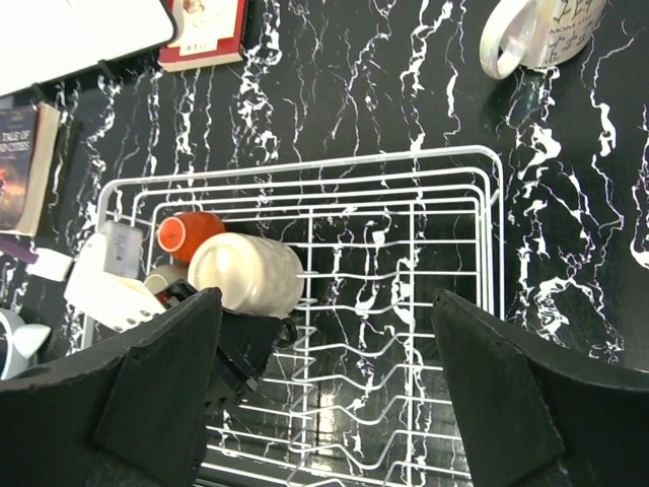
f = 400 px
If x were measured rightward from the left edge, which of the orange cup and the image centre would have the higher x, the object or the centre?
the centre
To slide the cream mug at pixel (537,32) away from the orange cup, which way do I push it, left or right, from the camera's view?
right
Which of right or left would make the claim 'the cream mug isn't on the gripper's ___' the truth, judging by the camera view?
left
